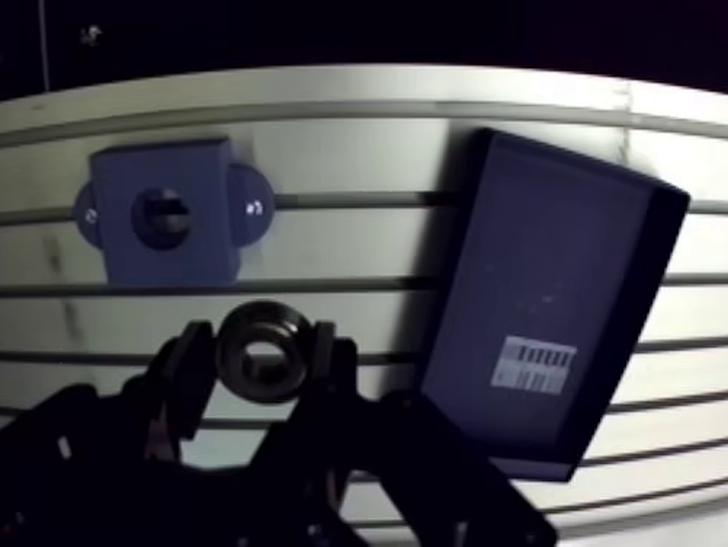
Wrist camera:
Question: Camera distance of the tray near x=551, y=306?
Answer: 32.4 cm

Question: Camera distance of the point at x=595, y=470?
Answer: 38.6 cm

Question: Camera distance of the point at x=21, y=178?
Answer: 29.1 cm

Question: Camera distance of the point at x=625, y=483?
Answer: 39.3 cm

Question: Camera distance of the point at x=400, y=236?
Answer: 31.2 cm

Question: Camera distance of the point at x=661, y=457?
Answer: 38.6 cm

